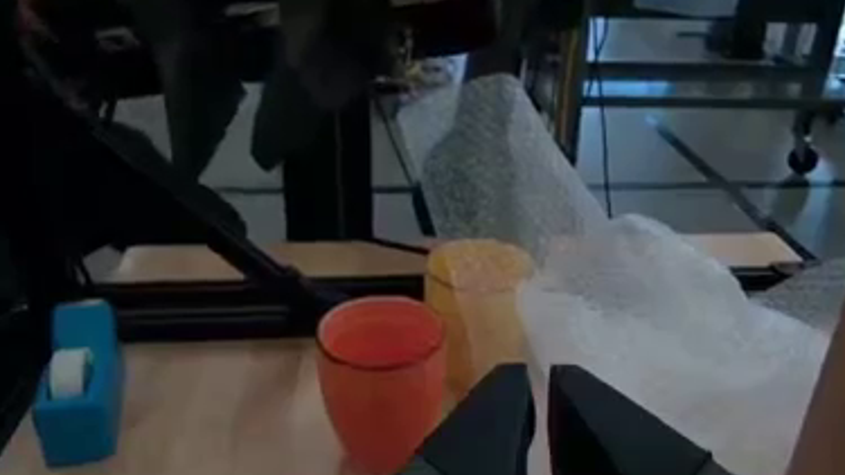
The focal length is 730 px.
Prompt: How far left or right of the fingertips is the orange mug seen at (381,379) in centimetres? Digits only. Positive means left.
Response: 6

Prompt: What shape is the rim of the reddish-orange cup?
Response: Round, like a circle

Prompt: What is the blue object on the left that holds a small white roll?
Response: It is a tape dispenser.

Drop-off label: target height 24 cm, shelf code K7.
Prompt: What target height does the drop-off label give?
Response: The target height is 24 cm.

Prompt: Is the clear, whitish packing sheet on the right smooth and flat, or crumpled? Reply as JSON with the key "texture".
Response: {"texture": "crumpled"}

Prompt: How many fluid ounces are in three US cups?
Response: 24 fluid ounces

